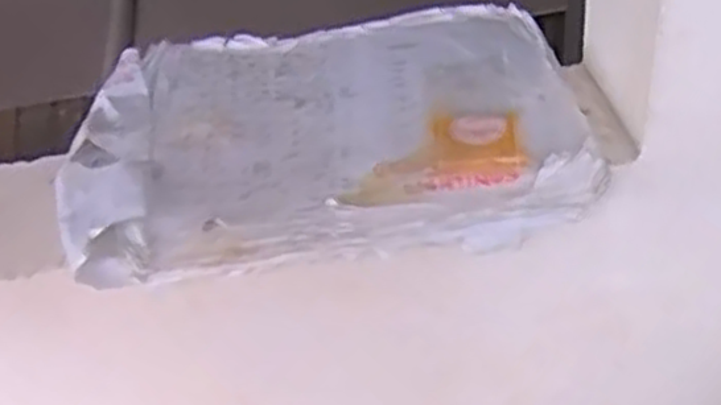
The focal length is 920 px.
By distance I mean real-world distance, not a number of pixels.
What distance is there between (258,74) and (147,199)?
21.2 centimetres

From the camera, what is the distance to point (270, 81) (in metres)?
0.965

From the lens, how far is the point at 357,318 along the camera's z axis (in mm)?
945

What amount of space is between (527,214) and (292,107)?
27.7 centimetres

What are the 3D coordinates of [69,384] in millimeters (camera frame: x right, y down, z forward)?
(-303, 191, 986)

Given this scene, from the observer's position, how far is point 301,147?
903 mm

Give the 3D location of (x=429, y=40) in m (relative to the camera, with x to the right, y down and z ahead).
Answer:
(0.076, -0.176, 1.007)

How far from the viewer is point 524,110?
0.868m

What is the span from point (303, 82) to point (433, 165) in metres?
0.213

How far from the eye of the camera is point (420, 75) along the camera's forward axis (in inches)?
37.88

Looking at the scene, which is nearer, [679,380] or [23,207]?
[23,207]

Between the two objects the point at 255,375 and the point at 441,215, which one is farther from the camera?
the point at 255,375

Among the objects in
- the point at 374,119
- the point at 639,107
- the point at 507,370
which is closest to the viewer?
the point at 639,107

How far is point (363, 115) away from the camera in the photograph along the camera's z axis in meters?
0.928

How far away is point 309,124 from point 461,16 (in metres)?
0.229

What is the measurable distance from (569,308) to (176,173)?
0.447 m

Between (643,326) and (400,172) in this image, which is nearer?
(400,172)

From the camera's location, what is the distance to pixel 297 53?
1004 mm

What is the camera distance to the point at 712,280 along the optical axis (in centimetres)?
103.0

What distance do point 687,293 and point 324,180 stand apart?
18.42 inches

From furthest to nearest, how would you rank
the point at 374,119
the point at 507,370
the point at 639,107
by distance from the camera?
the point at 507,370 > the point at 374,119 > the point at 639,107

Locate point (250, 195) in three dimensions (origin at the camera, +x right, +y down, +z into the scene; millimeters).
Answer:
(-97, -6, 833)

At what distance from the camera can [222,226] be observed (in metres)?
0.822
